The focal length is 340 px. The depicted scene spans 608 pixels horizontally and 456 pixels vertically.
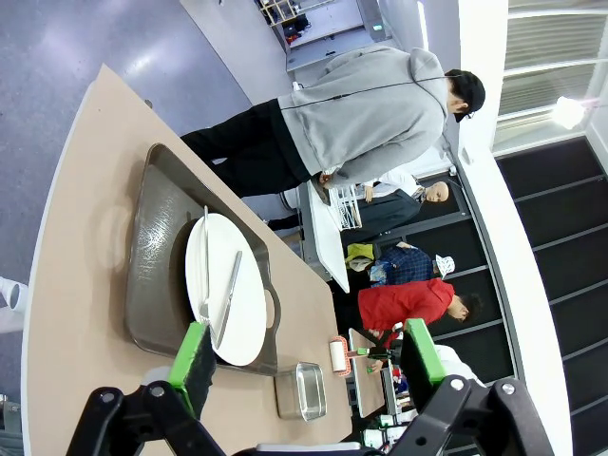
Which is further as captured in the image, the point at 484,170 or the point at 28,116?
the point at 484,170

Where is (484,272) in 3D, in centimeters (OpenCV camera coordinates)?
(209.3, 45.2, 361.8)

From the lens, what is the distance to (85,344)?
27.8 cm

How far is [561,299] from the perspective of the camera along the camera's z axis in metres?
2.99

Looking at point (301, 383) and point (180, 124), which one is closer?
point (301, 383)

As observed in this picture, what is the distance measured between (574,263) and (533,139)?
166.3cm

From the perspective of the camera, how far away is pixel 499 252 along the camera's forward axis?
3493mm

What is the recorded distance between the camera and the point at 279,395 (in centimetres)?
63.8

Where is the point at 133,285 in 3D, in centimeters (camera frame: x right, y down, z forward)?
(-19.9, 6.1, 36.7)

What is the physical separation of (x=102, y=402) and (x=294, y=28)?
17.989 ft

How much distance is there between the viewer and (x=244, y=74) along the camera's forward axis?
3187 millimetres

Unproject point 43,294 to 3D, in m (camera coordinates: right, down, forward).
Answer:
(-0.235, 0.055, 0.245)

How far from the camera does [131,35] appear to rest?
5.255 ft

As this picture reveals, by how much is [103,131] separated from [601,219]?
4.66 m

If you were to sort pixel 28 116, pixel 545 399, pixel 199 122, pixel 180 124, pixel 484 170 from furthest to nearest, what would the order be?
pixel 484 170
pixel 545 399
pixel 199 122
pixel 180 124
pixel 28 116

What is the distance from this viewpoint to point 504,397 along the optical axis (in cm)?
8.4

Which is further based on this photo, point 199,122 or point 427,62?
point 199,122

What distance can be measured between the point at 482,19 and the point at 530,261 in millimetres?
2610

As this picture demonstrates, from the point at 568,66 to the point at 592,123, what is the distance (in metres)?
1.05

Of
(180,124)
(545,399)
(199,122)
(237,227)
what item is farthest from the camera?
(545,399)

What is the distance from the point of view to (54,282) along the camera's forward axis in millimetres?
261

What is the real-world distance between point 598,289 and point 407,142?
3.49 metres

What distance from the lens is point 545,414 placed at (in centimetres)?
262.4
